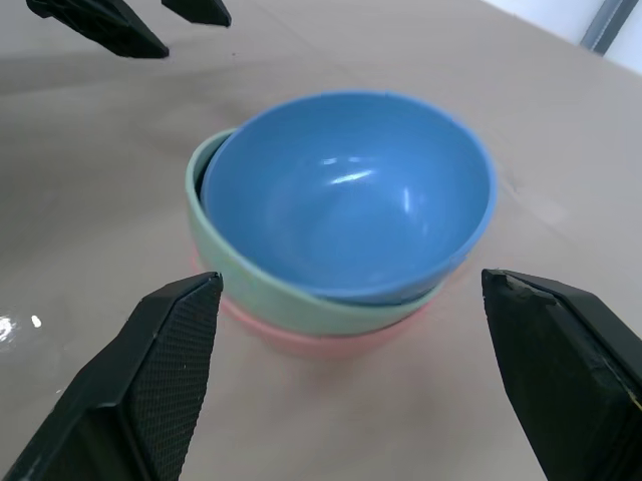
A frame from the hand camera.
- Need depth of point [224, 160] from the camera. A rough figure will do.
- 0.21 m
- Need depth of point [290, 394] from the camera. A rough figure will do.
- 0.20 m
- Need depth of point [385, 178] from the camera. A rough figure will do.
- 0.25 m
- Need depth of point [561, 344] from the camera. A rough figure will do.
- 0.07 m
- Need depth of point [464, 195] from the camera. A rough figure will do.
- 0.21 m
